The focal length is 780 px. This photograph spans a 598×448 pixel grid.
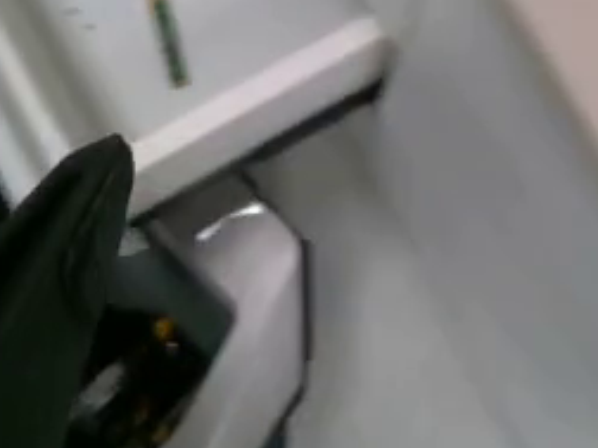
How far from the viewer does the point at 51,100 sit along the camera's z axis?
54.0cm

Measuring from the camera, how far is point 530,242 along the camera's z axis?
1.278 feet

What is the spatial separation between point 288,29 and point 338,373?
1.406ft

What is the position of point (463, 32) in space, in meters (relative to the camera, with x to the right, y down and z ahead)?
(0.067, -0.078, 0.307)

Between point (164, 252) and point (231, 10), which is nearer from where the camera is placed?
point (231, 10)

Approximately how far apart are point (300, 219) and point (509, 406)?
317mm

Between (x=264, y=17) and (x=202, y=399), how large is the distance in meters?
0.358

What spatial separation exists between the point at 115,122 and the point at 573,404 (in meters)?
0.416

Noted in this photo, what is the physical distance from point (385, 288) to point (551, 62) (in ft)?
2.239

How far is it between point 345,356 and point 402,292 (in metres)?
0.098

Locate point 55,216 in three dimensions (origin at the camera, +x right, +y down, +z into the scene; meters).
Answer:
(-0.032, -0.001, 0.105)

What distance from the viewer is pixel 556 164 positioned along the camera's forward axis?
0.934 ft

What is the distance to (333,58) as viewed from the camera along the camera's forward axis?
49.8 cm

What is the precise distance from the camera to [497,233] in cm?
45.2

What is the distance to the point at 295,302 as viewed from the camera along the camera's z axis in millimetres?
763

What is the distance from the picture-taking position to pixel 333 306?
0.896 meters

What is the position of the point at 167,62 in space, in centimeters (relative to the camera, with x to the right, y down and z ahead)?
(-10.8, -13.3, 64.3)

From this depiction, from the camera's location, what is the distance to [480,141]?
0.375 m

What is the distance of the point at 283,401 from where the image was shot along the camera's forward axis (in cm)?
75.9

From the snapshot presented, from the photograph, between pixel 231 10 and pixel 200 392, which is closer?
pixel 231 10
